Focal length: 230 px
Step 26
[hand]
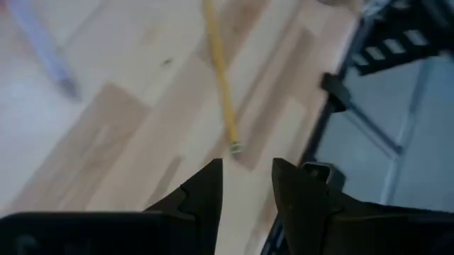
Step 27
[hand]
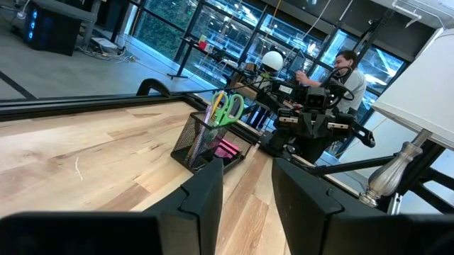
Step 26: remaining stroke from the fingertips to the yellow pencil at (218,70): 6.8 inches
